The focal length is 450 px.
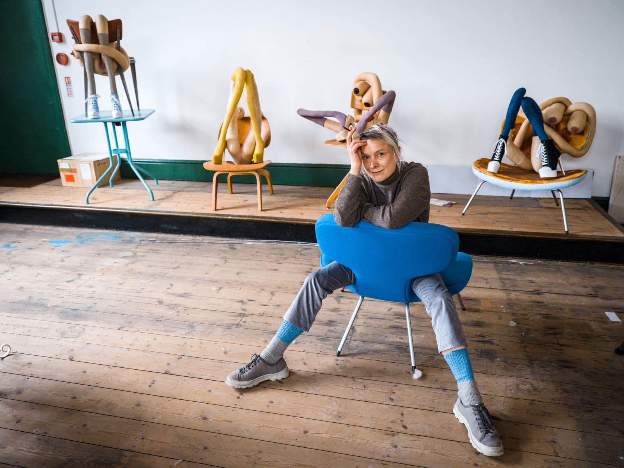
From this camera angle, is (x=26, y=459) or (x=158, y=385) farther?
(x=158, y=385)

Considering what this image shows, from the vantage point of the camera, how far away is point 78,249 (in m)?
3.48

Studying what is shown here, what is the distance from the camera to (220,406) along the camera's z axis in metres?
1.85

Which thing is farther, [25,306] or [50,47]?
[50,47]

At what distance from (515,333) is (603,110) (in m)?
2.53

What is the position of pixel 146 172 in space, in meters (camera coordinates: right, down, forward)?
(-1.68, -0.62, 4.54)

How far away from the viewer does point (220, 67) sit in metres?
4.40

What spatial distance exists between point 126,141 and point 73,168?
2.19ft

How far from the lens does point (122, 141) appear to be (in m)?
4.90

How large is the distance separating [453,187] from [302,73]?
178 cm

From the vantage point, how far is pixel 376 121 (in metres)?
3.50

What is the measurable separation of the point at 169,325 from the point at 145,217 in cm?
164

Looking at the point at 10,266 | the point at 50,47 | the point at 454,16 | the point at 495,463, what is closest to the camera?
the point at 495,463

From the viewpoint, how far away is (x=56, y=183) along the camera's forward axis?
4730 mm

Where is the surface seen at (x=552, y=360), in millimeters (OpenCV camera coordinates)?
(1118, 588, 2084)

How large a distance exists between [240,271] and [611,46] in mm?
3429

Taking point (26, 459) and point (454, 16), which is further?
point (454, 16)

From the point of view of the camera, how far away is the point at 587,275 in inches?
114

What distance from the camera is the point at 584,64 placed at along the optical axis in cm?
368

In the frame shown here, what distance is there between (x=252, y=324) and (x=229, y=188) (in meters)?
2.17

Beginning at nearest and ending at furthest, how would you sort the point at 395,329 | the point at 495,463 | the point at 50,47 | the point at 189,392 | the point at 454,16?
the point at 495,463 < the point at 189,392 < the point at 395,329 < the point at 454,16 < the point at 50,47

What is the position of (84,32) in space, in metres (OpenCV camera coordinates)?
(-1.85, -1.63, 3.63)

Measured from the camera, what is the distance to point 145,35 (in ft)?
14.6
